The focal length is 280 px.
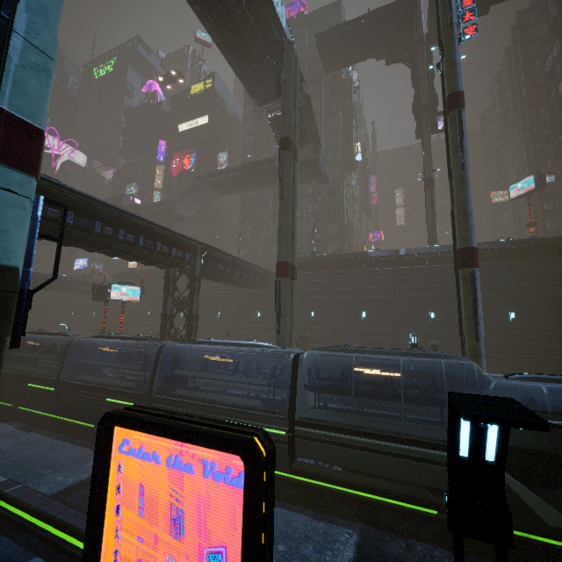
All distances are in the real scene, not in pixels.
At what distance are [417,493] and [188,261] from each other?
742 inches

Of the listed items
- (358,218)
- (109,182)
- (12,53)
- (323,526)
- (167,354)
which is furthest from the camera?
(109,182)

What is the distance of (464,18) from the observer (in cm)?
1772

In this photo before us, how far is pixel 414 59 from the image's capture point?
33688 mm

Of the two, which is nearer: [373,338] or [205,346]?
[373,338]

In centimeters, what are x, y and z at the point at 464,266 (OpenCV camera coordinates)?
(941, -74, 1437)

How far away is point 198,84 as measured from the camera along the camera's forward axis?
59094mm

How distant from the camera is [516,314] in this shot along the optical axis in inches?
937

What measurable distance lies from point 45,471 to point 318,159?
3473cm

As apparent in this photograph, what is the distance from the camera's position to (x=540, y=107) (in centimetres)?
4488

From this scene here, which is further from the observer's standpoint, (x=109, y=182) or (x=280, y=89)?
(x=109, y=182)

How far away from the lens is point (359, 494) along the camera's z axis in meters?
11.7

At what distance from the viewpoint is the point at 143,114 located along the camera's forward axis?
213 ft

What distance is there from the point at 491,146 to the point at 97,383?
95.0 m

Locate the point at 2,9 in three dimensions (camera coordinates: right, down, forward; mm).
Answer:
(-5542, -5403, 5586)

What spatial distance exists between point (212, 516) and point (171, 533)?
1497mm

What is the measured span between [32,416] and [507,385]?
123 feet

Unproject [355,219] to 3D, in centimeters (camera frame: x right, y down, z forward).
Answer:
(1391, -1144, 5269)

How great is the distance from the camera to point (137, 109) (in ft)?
217

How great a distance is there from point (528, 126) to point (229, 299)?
62.9 meters

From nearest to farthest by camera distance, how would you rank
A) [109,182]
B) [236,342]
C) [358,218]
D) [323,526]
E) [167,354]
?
[323,526], [236,342], [167,354], [358,218], [109,182]

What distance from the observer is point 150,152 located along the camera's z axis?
210ft
